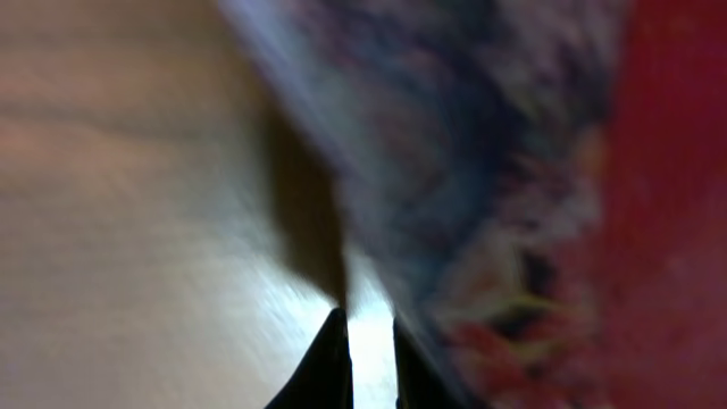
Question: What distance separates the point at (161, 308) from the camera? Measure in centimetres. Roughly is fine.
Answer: 10

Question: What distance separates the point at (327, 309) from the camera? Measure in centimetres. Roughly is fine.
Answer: 10

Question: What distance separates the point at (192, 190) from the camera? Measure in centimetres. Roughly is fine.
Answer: 9

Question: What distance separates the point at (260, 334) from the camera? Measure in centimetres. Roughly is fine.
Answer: 11

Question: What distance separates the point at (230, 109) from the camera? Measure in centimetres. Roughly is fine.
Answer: 8

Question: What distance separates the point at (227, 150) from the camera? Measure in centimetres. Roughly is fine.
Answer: 9

